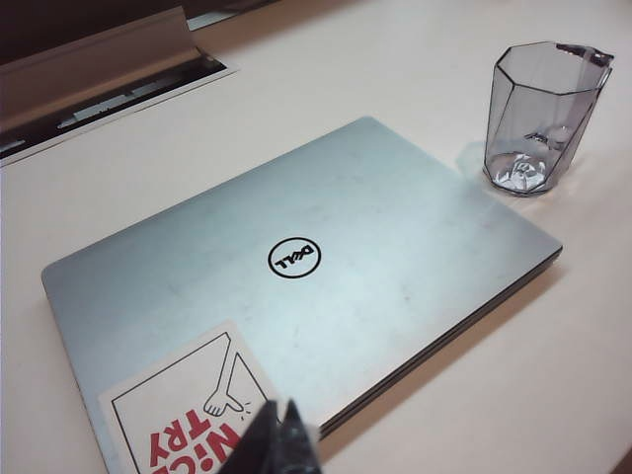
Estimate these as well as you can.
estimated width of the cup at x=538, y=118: 74 millimeters
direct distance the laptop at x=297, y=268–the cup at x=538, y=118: 207 millimeters
